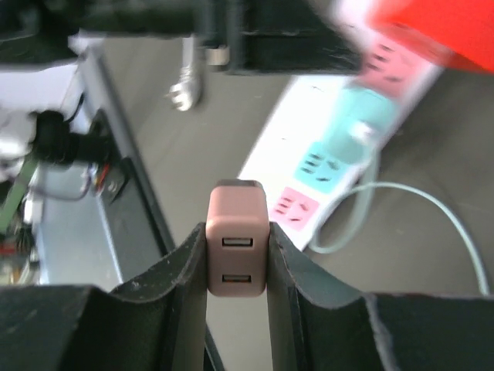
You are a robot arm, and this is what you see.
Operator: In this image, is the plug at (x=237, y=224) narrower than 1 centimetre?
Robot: No.
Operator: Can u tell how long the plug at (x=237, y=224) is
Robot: 5.3 centimetres.
